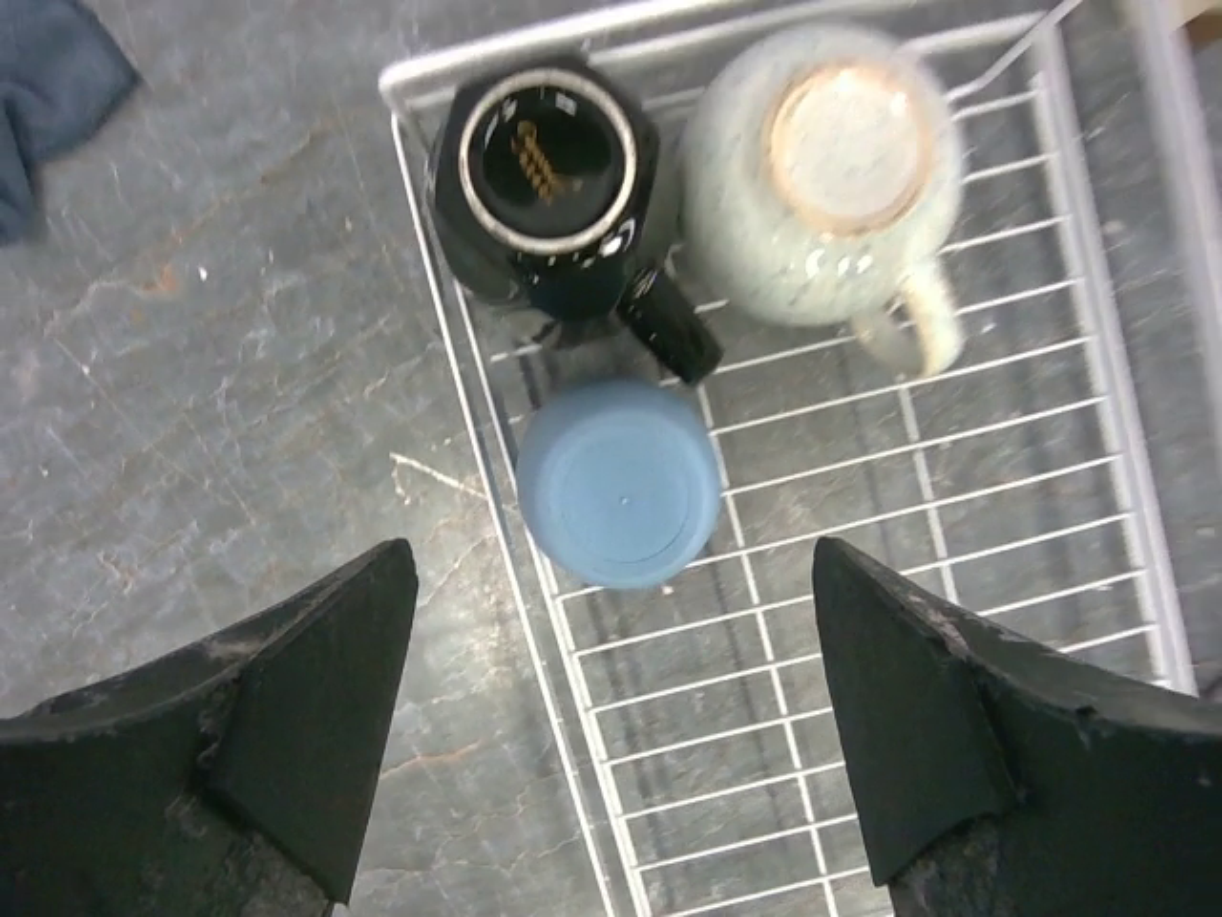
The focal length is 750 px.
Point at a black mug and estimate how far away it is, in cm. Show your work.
Pixel: (554, 182)
Endpoints: (449, 263), (677, 206)
Span in the image = √((677 − 449)² + (263 − 206)²) = 235 px
Physical span ≈ 6.8 cm
Depth = focal length × physical span / span in the image = 750 × 6.8 / 235 = 21.7 cm
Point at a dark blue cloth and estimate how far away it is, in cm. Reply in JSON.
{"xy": [65, 75], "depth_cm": 33.2}
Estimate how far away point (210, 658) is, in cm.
8.9
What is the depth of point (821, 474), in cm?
36.5
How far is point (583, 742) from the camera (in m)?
0.373
